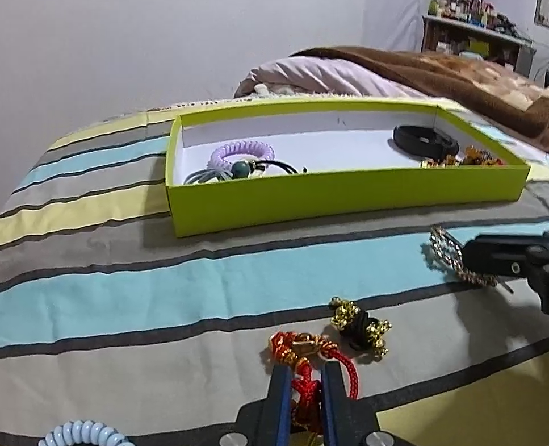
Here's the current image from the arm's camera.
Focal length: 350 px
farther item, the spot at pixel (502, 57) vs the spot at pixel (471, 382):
The spot at pixel (502, 57).
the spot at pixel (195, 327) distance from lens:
15.2 centimeters.
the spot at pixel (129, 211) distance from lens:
23.5 centimeters.
